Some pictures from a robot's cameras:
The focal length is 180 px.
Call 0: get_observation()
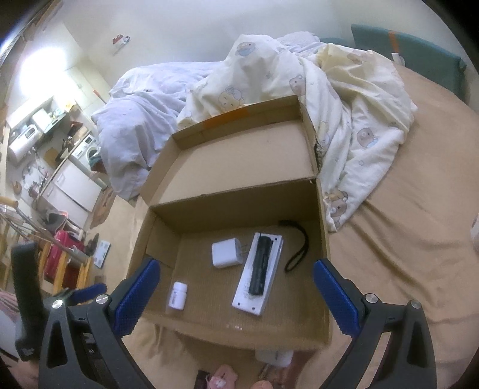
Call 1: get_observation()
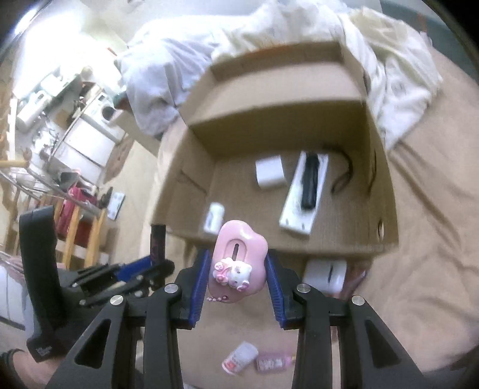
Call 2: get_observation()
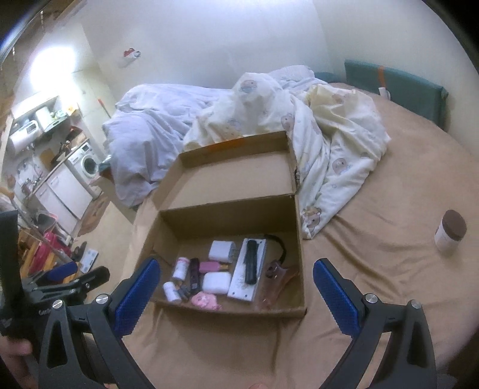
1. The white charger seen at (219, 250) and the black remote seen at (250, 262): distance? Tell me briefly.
About 7.4 centimetres.
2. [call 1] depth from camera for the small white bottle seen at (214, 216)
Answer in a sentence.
That's 28.8 centimetres.
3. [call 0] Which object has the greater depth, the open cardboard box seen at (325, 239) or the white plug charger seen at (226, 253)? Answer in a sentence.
The white plug charger is the farther one.
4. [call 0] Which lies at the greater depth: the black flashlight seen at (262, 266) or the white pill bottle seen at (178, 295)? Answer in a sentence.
The white pill bottle is farther.
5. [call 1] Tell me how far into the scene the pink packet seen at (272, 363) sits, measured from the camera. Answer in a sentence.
It's 16.5 centimetres away.
